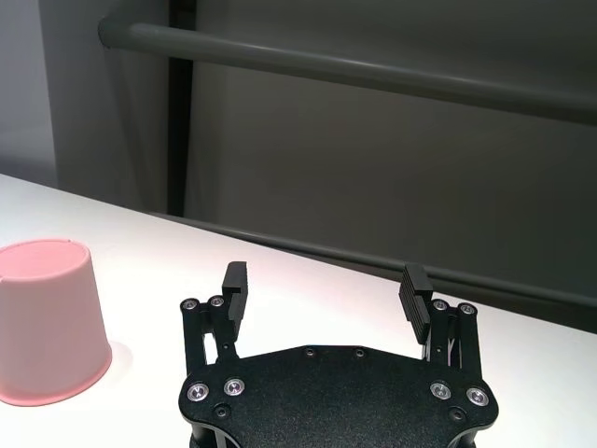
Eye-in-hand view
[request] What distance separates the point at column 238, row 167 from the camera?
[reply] 91.6 cm.
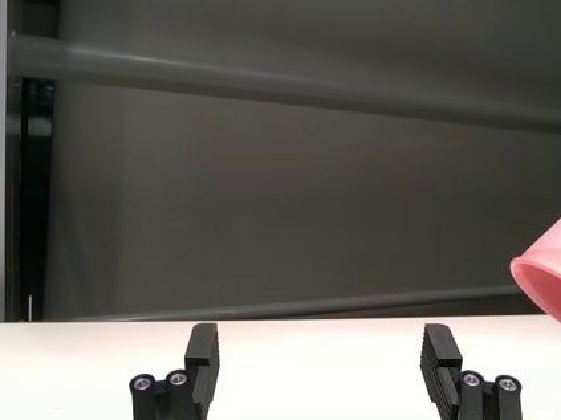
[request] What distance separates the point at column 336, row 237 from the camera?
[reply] 106.3 cm.
